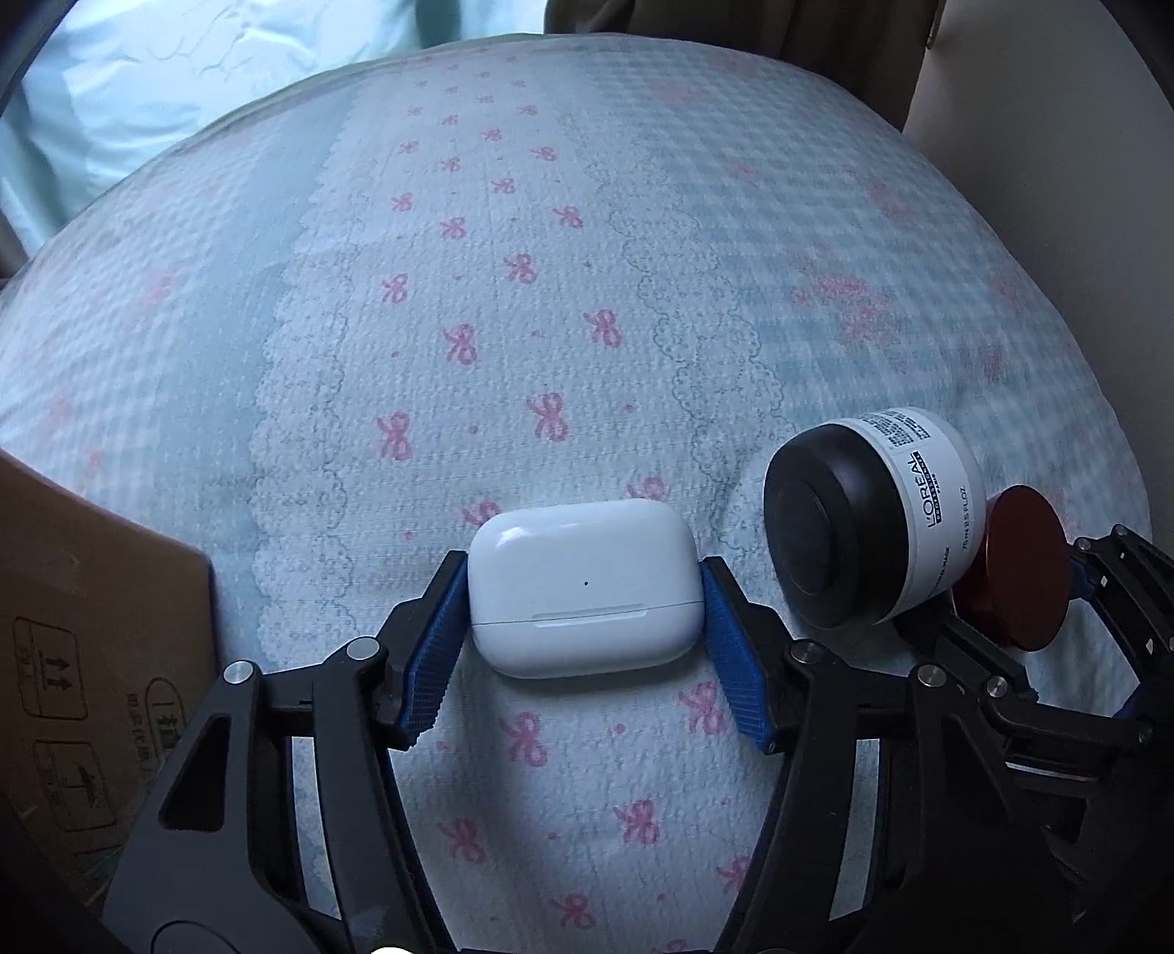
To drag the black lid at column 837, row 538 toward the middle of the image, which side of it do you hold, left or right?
Left.
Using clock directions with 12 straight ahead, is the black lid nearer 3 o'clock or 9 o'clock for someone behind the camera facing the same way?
3 o'clock.
